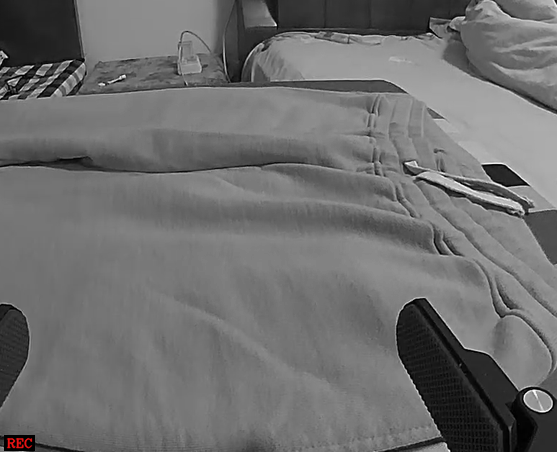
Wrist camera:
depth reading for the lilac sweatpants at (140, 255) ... 263 mm.
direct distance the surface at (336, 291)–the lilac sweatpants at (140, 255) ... 119 mm.
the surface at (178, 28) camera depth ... 1512 mm.
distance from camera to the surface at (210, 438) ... 164 mm.
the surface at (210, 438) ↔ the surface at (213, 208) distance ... 173 mm.
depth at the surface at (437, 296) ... 226 mm.
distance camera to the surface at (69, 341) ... 201 mm.
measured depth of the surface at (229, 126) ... 444 mm.
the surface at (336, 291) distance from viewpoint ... 235 mm.
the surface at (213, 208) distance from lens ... 305 mm.
